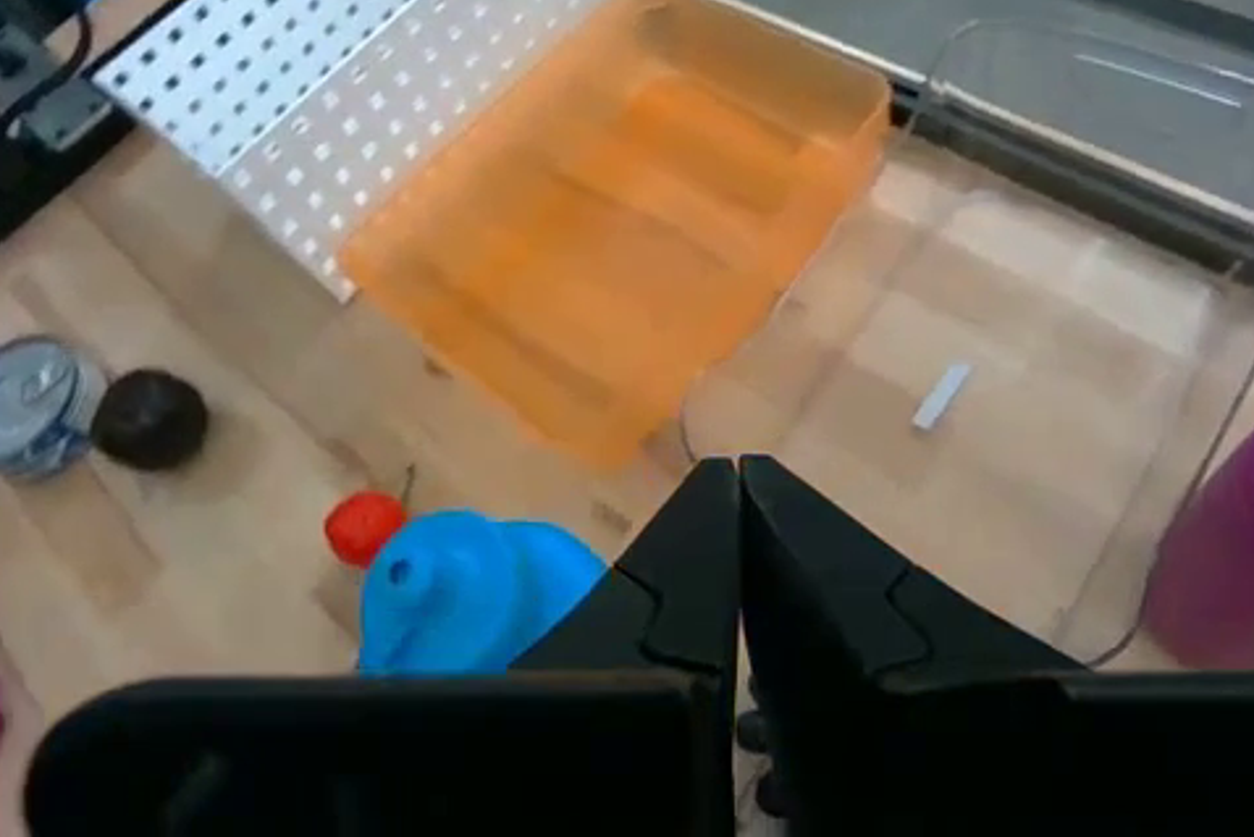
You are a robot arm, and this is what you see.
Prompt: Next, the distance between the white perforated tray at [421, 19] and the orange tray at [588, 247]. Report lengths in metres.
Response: ~0.15 metres

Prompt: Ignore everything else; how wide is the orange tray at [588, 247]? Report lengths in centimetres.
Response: I'd estimate 26 centimetres.

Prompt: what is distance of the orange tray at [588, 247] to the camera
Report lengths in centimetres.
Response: It's about 50 centimetres away.

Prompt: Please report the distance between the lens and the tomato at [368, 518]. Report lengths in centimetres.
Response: About 41 centimetres from the camera.

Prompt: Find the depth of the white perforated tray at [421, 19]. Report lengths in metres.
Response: About 0.46 metres.

